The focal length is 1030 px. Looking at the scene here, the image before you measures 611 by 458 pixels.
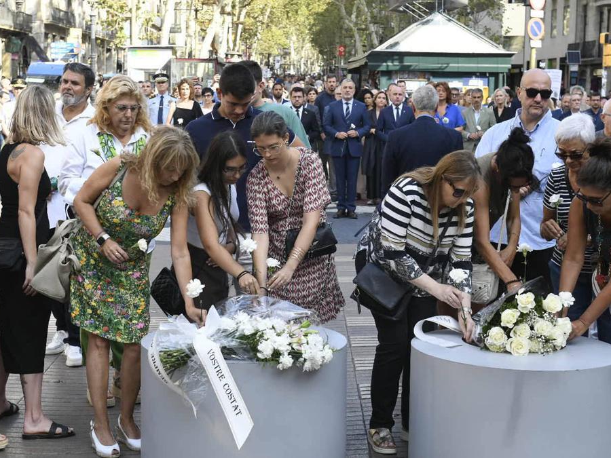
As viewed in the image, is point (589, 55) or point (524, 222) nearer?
point (524, 222)

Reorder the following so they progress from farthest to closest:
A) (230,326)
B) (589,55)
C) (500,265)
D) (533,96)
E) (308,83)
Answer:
(589,55) → (308,83) → (533,96) → (500,265) → (230,326)

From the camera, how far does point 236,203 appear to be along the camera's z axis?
5703mm

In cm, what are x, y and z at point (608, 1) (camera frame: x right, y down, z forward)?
(1639, -1230, 5574)

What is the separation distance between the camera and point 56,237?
17.3 feet

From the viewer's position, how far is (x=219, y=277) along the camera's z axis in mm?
5690

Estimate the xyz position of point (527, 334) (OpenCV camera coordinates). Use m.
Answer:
(0.97, 0.47, 4.52)

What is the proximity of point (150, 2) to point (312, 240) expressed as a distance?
253 feet

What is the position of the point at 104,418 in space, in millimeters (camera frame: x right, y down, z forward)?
(-1030, 972, 5241)

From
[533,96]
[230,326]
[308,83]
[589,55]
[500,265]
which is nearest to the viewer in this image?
[230,326]

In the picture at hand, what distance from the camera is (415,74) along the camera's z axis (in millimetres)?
25192

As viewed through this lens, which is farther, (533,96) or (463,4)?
(463,4)

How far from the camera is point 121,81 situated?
582 centimetres

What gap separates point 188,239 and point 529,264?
211 cm

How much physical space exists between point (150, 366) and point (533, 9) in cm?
1800

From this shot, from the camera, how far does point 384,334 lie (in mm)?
5357

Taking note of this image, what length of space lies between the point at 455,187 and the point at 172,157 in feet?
4.36

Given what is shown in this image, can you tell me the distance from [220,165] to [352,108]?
10.6 metres

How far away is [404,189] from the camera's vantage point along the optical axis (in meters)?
5.00

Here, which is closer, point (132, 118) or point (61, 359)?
point (132, 118)

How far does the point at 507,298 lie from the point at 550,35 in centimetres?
6422

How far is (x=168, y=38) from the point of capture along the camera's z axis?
4961 cm

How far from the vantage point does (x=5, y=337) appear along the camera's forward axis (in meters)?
5.59
